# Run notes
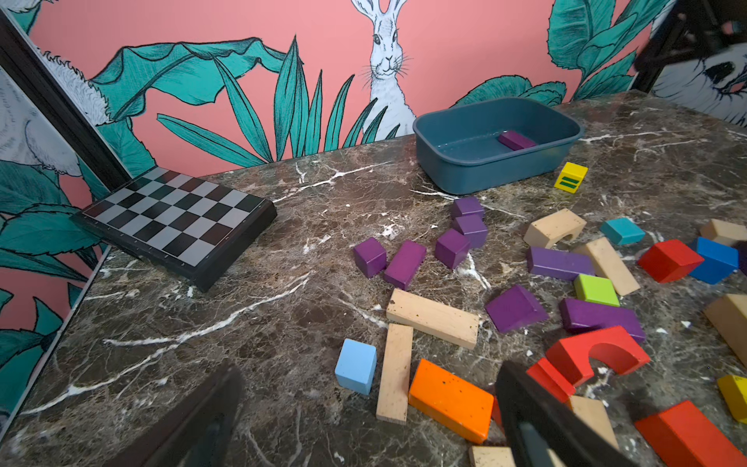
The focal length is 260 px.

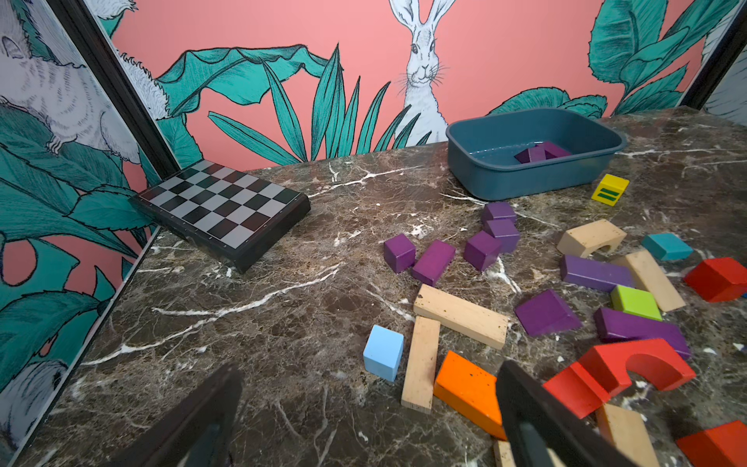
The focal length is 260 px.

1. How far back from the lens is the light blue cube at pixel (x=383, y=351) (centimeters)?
23 centimeters
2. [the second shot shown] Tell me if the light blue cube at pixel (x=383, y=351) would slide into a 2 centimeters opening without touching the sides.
no
